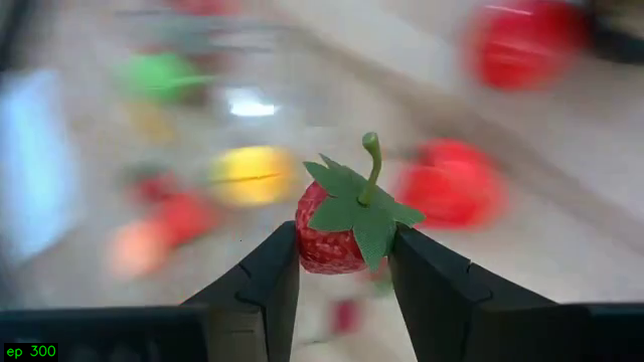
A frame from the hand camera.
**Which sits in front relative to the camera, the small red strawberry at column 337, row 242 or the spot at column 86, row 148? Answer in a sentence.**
It's the small red strawberry at column 337, row 242.

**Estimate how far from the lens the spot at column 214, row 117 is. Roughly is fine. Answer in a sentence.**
It's roughly 33 centimetres from the lens.

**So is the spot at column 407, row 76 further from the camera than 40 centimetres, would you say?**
Nope.

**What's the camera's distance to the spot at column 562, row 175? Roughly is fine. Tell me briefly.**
Depth: 21 centimetres.

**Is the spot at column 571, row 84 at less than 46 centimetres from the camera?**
Yep.

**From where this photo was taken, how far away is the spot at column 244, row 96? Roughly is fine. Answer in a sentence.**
It's about 32 centimetres away.

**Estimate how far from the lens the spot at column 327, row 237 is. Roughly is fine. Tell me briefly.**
Maybe 9 centimetres.

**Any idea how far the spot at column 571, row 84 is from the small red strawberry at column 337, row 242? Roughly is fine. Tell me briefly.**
Best guess: 21 centimetres.

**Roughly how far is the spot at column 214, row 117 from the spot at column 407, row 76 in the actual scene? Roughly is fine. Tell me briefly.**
About 19 centimetres apart.

